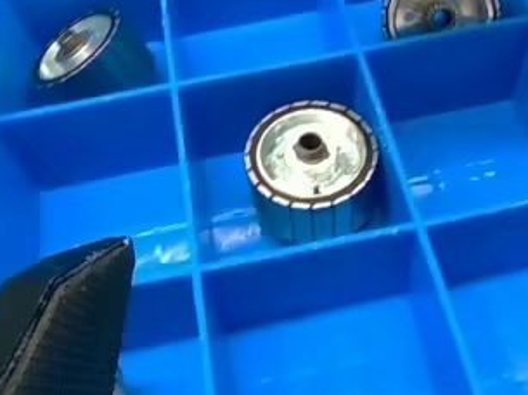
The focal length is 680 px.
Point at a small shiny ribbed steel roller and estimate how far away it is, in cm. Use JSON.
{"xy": [310, 153], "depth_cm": 17.7}
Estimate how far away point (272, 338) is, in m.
0.176
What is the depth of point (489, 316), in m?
0.176
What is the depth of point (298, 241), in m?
0.180
